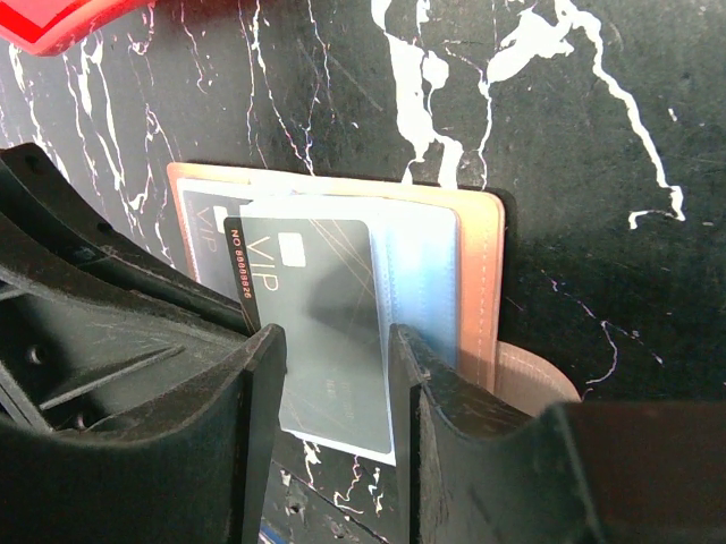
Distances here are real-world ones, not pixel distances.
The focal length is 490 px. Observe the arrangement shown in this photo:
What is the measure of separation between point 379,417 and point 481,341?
2.10 inches

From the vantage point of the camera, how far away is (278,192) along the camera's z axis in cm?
16.8

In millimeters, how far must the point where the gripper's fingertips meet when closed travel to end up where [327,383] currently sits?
30

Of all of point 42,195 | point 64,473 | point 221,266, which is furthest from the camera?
point 221,266

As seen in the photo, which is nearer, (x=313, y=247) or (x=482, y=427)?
(x=482, y=427)

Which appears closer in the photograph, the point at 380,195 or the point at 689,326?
the point at 689,326

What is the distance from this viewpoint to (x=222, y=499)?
8.1cm

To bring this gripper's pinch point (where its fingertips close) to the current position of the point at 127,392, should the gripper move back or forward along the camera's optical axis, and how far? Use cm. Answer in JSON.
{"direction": "forward", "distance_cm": 2.5}

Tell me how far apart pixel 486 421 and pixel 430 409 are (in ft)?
0.03

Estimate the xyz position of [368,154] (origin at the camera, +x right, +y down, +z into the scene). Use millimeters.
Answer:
(1, -34, 144)

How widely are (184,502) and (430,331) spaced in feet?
0.29

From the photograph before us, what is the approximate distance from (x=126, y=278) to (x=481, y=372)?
0.405 feet

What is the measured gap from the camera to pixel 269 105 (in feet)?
0.55

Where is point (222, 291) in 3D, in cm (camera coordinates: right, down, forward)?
(-6.0, 0.9, 21.1)

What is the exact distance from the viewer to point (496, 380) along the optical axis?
136 mm

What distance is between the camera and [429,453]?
0.07 m

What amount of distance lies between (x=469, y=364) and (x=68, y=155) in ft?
0.98

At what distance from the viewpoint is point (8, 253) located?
0.14m

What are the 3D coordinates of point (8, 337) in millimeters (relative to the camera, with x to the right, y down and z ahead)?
(-113, 21, 154)

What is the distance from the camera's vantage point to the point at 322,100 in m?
0.15

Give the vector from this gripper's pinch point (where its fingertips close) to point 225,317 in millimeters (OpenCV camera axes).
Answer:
(-41, -2, 30)

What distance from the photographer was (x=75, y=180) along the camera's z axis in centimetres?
32.0

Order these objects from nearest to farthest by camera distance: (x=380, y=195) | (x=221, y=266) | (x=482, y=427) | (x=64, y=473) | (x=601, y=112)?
1. (x=64, y=473)
2. (x=482, y=427)
3. (x=601, y=112)
4. (x=380, y=195)
5. (x=221, y=266)

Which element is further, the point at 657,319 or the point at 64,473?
the point at 657,319

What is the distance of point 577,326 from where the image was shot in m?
0.12

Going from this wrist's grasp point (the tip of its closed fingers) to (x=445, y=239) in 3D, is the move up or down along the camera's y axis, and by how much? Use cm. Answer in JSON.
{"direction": "up", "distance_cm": 2.8}

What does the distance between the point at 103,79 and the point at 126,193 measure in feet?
0.19
